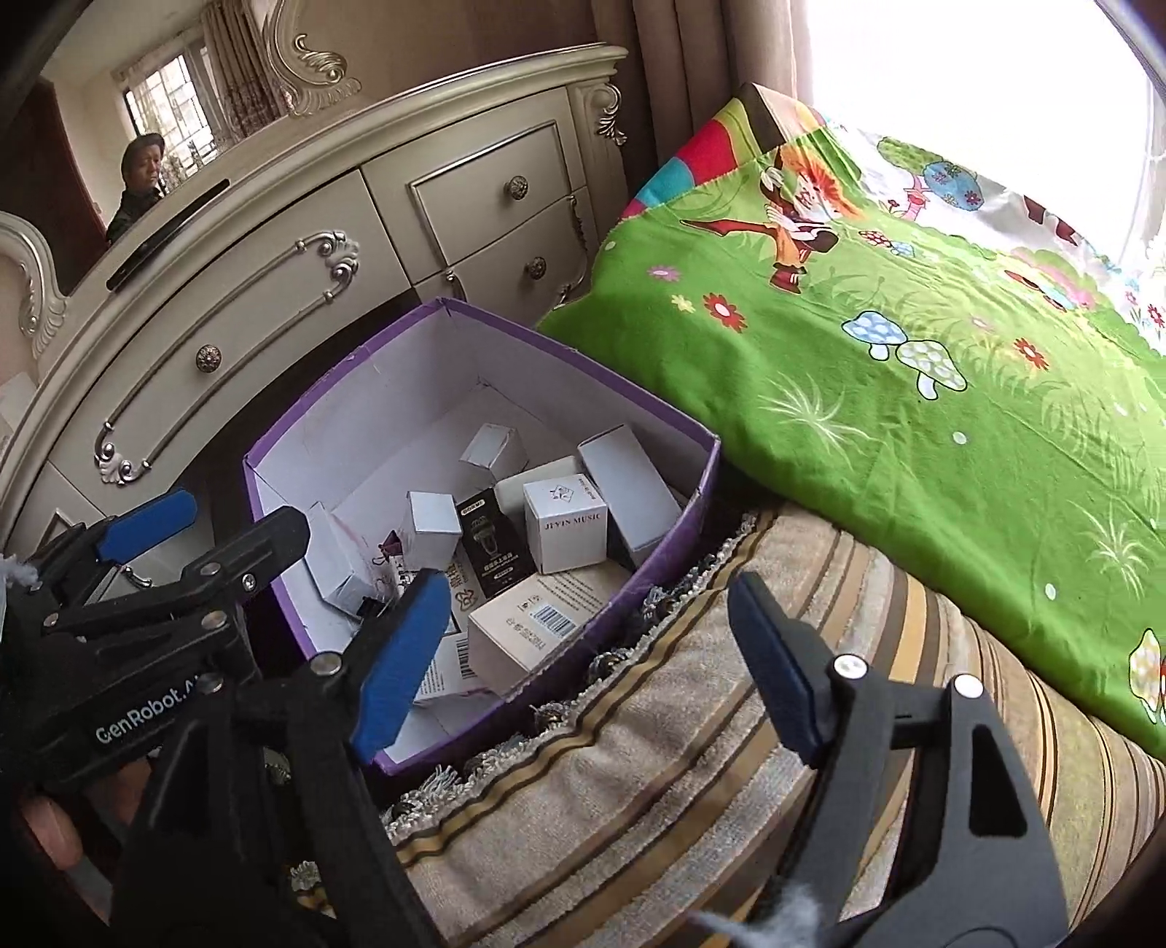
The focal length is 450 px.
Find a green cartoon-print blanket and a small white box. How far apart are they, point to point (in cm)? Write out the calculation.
Green cartoon-print blanket: at (896, 340), depth ~ 26.1 cm
Small white box: at (565, 508), depth ~ 24.8 cm
Difference across the image ~ 26.0 cm
Depth difference = 26.1 - 24.8 = 1.3 cm
Distance = sqrt(difference across the image**2 + depth difference**2) = sqrt(26.0**2 + 1.3**2) = 26.0 cm
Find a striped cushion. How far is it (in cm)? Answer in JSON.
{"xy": [649, 811], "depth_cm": 9.2}
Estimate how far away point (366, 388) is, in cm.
37.3
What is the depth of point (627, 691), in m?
0.136
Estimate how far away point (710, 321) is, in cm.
26.9
